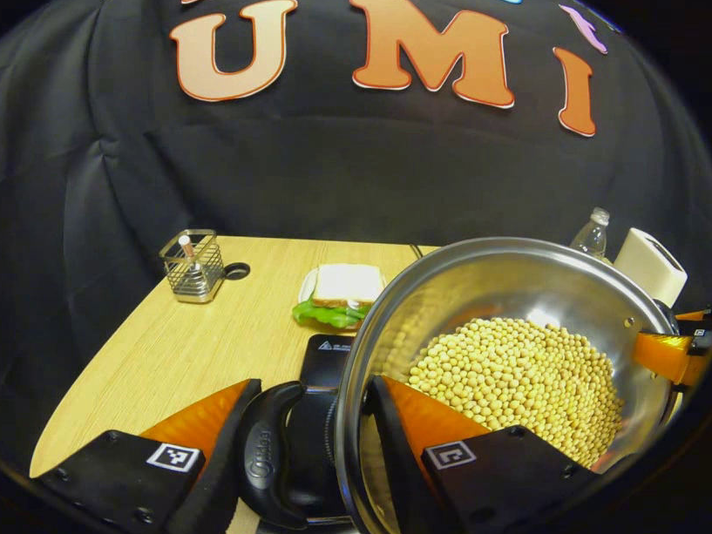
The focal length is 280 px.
The camera is separated from the black induction cooktop seen at (327, 349) by 0.31 meters.
The camera is separated from the steel pot seen at (499, 258) by 0.19 meters.
The camera is separated from the surface at (169, 166) by 0.56 meters.
The camera is separated from the surface at (386, 269) by 0.53 meters.
